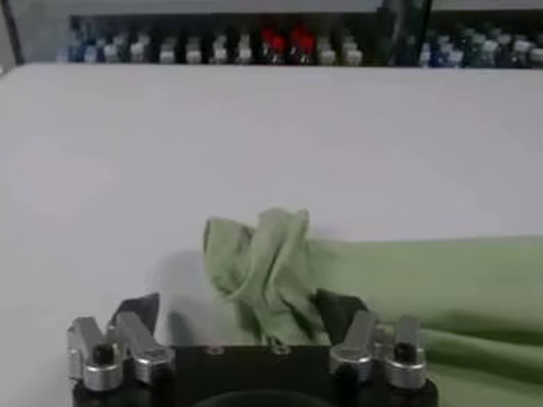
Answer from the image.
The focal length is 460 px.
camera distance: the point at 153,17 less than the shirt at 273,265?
no

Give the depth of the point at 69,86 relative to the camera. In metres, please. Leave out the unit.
0.470

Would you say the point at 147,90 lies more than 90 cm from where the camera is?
no

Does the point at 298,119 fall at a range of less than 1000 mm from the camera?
yes

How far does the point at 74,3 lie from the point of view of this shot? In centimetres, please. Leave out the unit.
107.7

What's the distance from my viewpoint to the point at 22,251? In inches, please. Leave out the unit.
10.5

